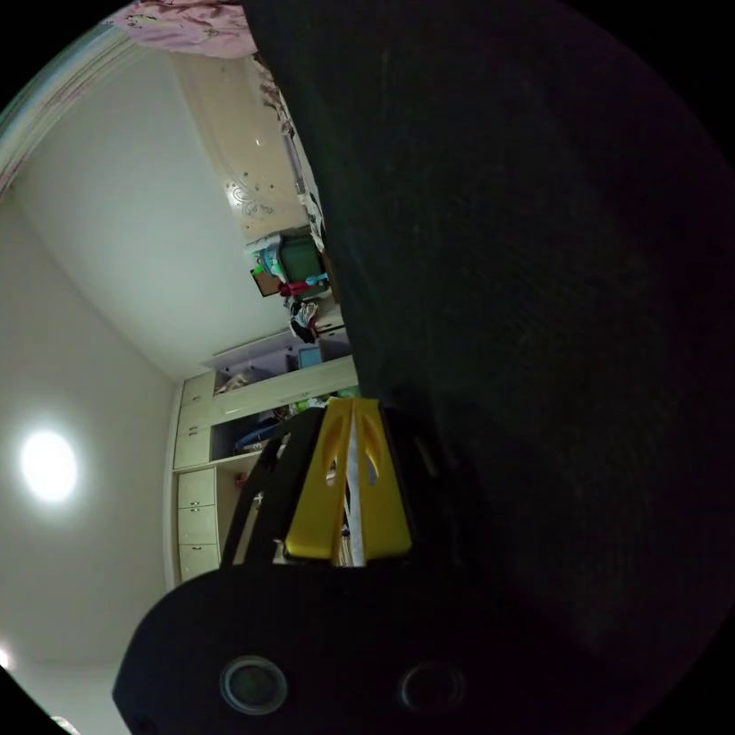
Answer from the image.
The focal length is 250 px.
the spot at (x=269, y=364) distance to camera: 3.22 meters.
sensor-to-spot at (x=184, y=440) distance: 2.64 meters.
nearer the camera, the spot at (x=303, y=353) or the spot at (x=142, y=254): The spot at (x=142, y=254).
